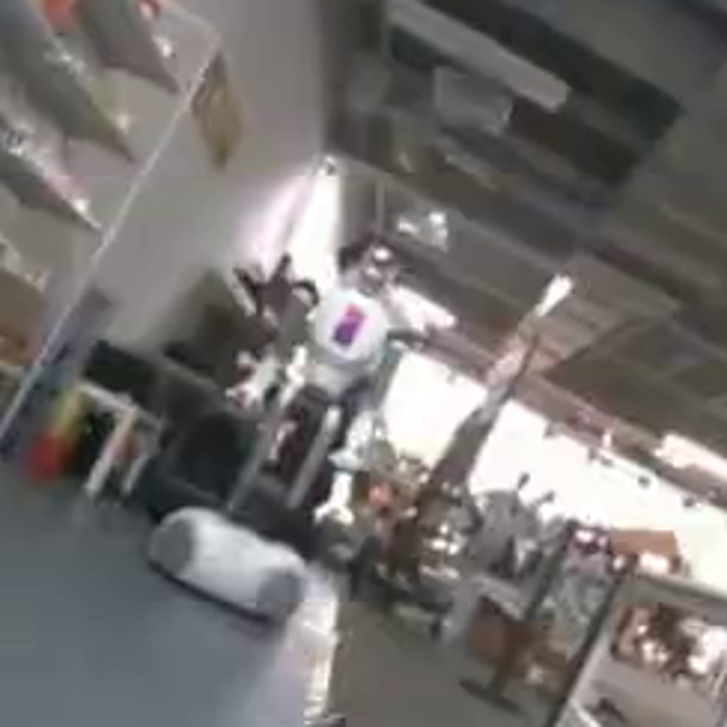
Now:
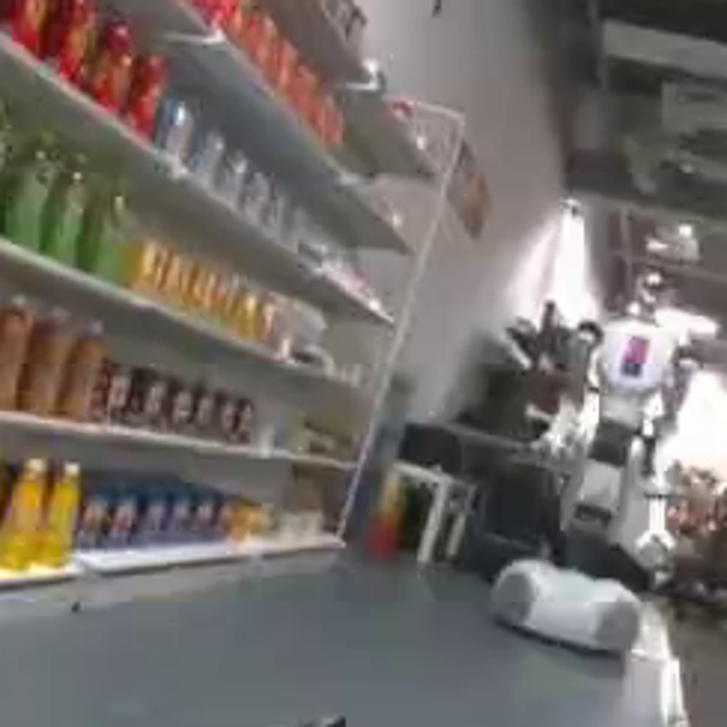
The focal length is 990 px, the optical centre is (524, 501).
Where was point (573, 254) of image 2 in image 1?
[322, 213]
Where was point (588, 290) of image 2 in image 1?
[330, 252]
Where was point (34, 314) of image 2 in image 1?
out of view
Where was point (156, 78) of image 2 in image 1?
out of view
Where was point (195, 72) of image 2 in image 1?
out of view
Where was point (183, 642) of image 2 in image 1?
out of view
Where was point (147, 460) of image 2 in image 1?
out of view
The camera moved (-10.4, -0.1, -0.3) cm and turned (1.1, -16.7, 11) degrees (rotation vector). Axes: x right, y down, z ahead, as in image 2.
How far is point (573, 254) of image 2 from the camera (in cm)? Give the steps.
In image 1: (322, 213)
Lens distortion: small
Corrected for the turn = (322, 213) rotated by (-1.1, 16.7, -11) degrees = (564, 255)
Shift in x = 564 - 573 = -9 px, too small to triangulate
Depth by eye ≈ 764.6 cm
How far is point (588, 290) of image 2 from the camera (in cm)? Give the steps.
In image 1: (330, 252)
Lens distortion: small
Corrected for the turn = (330, 252) rotated by (-1.1, 16.7, -11) degrees = (579, 290)
Shift in x = 579 - 588 = -9 px, too small to triangulate
Depth by eye ≈ 766.5 cm
